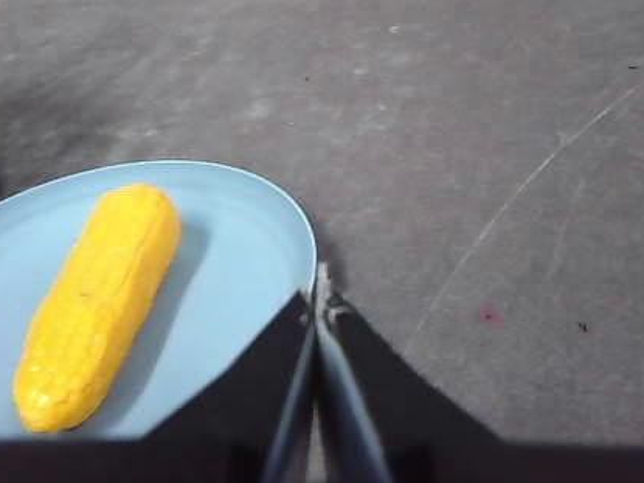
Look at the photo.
- Would the corn appear on the left or right if this photo were shown mirrored?
(1) left
(2) right
- (2) right
- Splitting the image down the middle and listing items per half, on which half's list, right or left, does the corn not appear?
(1) right
(2) left
- (1) right
